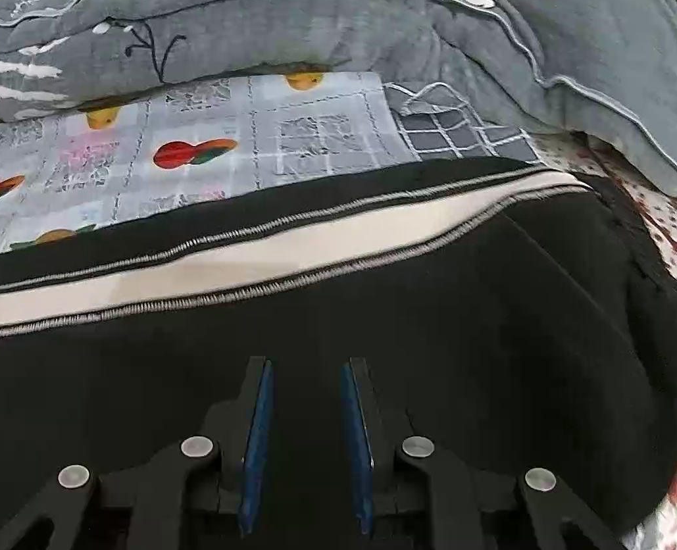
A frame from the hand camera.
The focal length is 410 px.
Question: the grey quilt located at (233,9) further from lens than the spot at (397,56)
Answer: No

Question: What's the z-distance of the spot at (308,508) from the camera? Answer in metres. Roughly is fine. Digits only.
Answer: 0.15

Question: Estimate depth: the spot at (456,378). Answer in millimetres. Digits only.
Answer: 188

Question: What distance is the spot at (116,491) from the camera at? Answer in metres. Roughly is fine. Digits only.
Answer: 0.06

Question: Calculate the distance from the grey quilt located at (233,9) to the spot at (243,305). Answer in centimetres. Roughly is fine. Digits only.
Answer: 32

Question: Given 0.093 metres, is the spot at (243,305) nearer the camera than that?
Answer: No

